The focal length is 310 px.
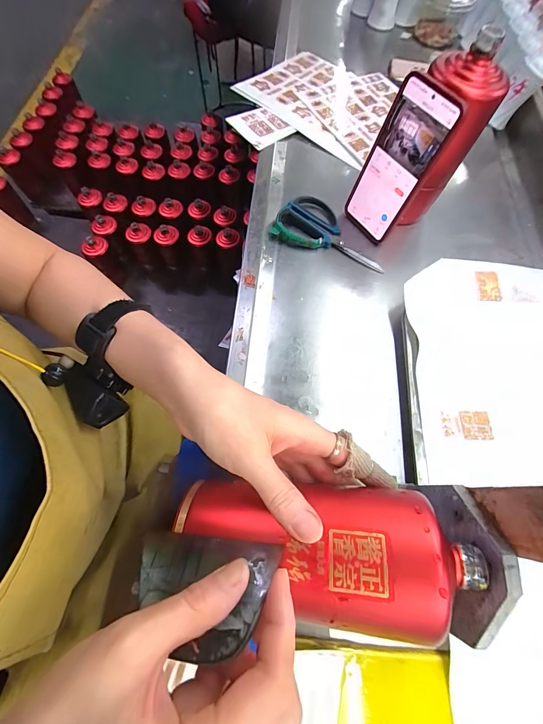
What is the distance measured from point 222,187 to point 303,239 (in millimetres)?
836

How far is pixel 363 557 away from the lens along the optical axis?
0.177 metres

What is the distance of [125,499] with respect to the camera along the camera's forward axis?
0.382 metres

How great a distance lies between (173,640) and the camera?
146mm

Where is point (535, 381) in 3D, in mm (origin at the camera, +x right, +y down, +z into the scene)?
(315, 23, 372)

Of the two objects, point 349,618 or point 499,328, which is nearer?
point 349,618

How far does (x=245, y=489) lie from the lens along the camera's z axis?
0.225 metres

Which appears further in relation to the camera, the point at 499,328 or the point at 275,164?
the point at 275,164

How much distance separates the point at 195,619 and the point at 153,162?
1.315 meters

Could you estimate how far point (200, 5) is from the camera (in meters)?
1.165

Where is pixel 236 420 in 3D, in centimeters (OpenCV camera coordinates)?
(-2.1, 3.6, 19.0)

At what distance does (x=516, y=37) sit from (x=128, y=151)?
1.144 m

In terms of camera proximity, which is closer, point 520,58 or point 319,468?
point 319,468

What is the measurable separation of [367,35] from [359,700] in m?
1.216

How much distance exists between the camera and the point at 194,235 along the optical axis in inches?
38.79

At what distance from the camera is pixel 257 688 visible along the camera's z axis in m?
0.132

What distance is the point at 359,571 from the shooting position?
0.574 feet

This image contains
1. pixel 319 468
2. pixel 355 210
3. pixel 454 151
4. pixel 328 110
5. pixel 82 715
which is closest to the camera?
pixel 82 715

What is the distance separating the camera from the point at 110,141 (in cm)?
116.3

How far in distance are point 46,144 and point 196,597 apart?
162.3 centimetres

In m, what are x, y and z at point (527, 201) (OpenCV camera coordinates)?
(0.454, -0.285, 0.555)

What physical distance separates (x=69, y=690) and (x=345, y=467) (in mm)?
171

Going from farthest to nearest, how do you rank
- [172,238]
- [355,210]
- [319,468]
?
[172,238] → [355,210] → [319,468]
